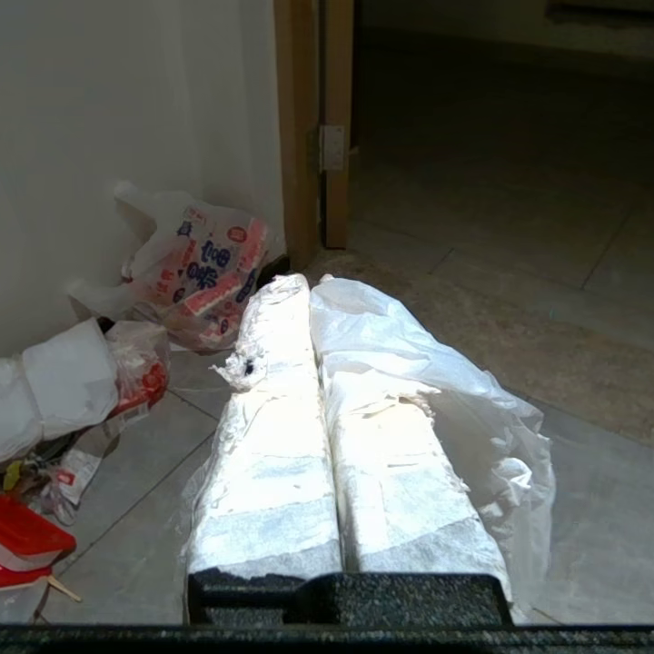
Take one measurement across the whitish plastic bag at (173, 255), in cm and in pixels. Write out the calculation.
Real size ~ 25.1 cm
Edges: (149, 319), (195, 199)
Size in the image = sqrt((195 - 149)**2 + (319 - 199)**2) = 129 px
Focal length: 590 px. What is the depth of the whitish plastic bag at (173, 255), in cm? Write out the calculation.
Distance from the camera = focal length * real size / size in the image = 590 * 25.1 / 129 = 114.8 cm
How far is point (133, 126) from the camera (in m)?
1.092
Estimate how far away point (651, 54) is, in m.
2.154
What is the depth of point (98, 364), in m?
0.963
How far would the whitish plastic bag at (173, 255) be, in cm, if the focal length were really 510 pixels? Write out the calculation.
Distance from the camera = focal length * real size / size in the image = 510 * 25.1 / 129 = 99.2 cm
